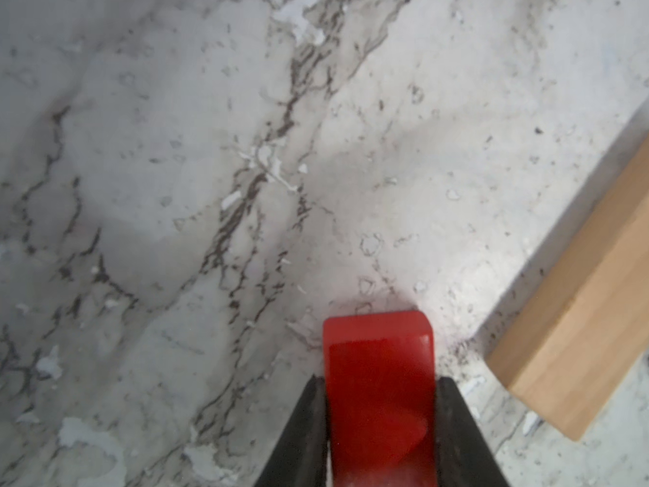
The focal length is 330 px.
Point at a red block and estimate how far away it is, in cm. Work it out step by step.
Location: (375, 347)
Endpoints: (328, 407), (434, 400)
Size in the image = √((434 − 328)² + (407 − 400)²) = 106 px
Actual size ≈ 2.8 cm
Distance from the camera = focal length × actual size / size in the image = 330 × 2.8 / 106 = 8.7 cm
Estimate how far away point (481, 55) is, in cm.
9.7
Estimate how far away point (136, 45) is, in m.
0.08
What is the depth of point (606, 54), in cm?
10.2
